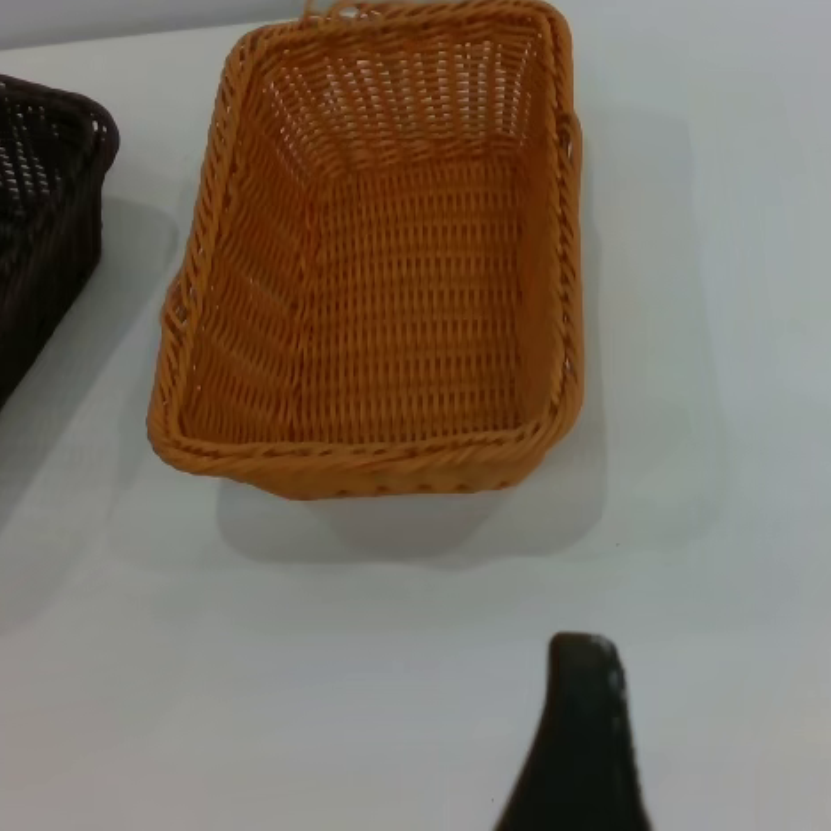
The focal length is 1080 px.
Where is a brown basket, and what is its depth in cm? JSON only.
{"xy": [380, 265], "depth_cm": 59.5}
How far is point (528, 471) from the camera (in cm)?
48.8
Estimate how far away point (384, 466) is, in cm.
45.5
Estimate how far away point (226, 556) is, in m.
0.523
